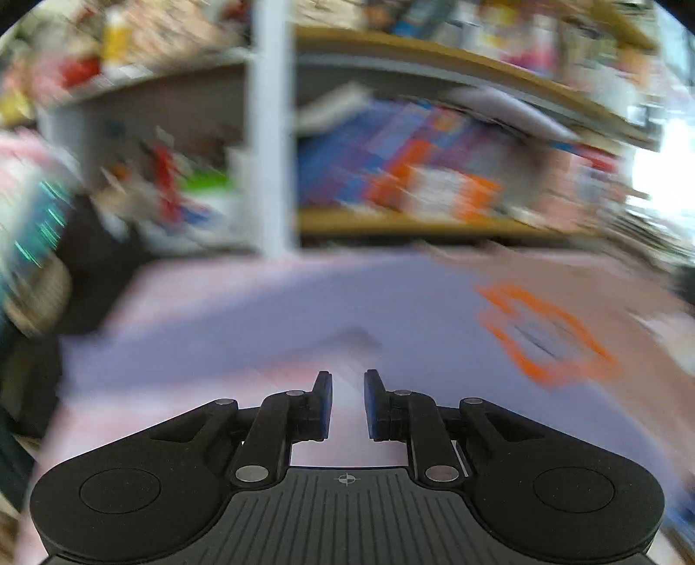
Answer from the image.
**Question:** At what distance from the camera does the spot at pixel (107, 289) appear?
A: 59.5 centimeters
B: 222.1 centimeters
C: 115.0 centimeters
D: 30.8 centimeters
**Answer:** D

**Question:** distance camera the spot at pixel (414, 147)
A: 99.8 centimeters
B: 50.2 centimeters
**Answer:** B

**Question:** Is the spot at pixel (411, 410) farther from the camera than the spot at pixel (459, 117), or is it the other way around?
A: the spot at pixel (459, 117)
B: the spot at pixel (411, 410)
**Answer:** A

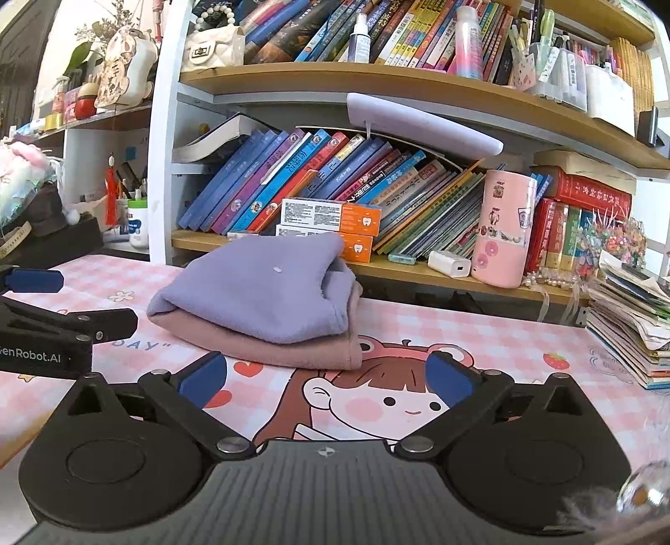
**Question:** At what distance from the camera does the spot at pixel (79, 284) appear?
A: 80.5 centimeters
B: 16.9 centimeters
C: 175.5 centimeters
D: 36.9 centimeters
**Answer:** D

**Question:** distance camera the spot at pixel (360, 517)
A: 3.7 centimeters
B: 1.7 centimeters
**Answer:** A

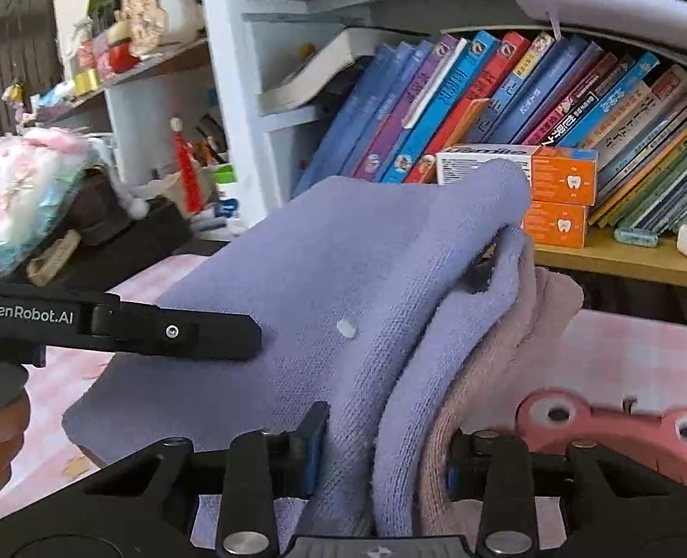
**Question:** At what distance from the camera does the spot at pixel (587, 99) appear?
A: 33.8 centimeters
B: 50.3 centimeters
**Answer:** A

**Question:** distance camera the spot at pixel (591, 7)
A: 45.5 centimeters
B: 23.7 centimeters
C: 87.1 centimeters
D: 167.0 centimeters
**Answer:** B

